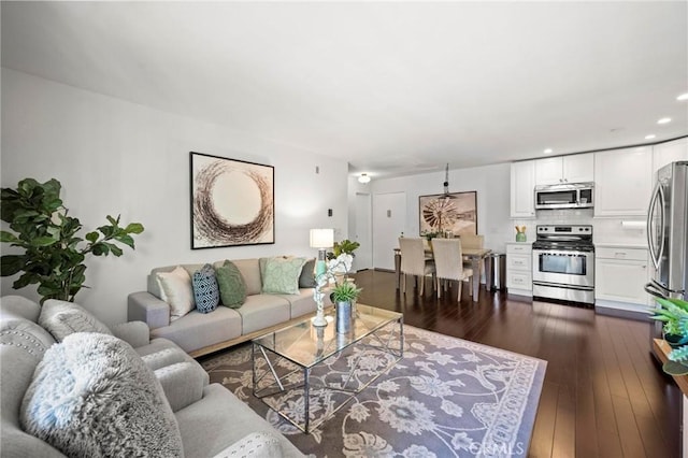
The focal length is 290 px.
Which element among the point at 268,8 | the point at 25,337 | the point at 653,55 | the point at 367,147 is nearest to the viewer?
the point at 25,337

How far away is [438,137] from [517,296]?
3062 millimetres

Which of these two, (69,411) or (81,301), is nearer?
(69,411)

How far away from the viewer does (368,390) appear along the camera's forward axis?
2.16 metres

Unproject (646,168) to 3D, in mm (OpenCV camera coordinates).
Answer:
(4266, -856, 4047)

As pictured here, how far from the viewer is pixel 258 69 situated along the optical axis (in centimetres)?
214

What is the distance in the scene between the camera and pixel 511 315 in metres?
3.84

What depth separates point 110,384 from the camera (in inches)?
32.1

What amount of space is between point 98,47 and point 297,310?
2.74 metres

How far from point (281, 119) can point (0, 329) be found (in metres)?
2.70

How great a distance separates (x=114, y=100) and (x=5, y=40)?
83cm

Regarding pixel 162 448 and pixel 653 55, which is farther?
pixel 653 55

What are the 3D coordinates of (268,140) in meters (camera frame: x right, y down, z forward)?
(-1.03, -1.20, 3.89)

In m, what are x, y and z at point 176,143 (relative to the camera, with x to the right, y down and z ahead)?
(-1.78, -0.91, 3.05)

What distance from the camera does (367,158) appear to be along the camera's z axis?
4984mm

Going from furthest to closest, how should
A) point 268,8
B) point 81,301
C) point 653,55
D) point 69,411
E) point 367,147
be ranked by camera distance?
point 367,147
point 81,301
point 653,55
point 268,8
point 69,411

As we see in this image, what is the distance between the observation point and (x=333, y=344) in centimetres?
213

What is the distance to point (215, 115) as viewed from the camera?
3.08 meters

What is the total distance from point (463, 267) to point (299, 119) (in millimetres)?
3698

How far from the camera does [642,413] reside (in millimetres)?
1916

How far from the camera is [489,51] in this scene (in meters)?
1.91

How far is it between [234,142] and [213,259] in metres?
1.45

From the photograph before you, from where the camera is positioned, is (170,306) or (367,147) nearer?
(170,306)
